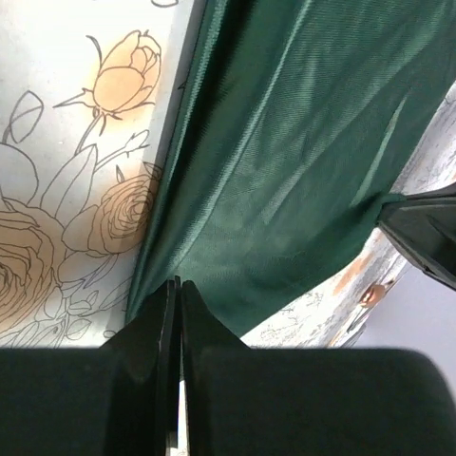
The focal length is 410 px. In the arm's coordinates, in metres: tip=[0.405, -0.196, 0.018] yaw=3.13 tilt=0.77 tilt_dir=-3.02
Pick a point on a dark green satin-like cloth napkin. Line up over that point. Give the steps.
Dark green satin-like cloth napkin: at (323, 75)
Going straight down, the gripper lands at: (170, 277)
Error right in the image ≈ 0.072 m
Error up in the image ≈ 0.056 m
Image right, in the arm's axes = (cos(yaw), sin(yaw)) = (cos(3.13), sin(3.13)) = (-1.000, 0.012)
Image up, in the arm's axes = (-sin(yaw), cos(yaw)) = (-0.012, -1.000)
Move = error right · image right + error up · image up = 0.072 · (-1.000, 0.012) + 0.056 · (-0.012, -1.000) = (-0.073, -0.055) m
New position = tip + move = (0.405, -0.196) + (-0.073, -0.055) = (0.332, -0.251) m
Distance to move = √((-0.073)² + (-0.055)²) = 0.091 m
Lined up to begin with (within 0.02 m)? 0.091 ≥ 0.02, so no
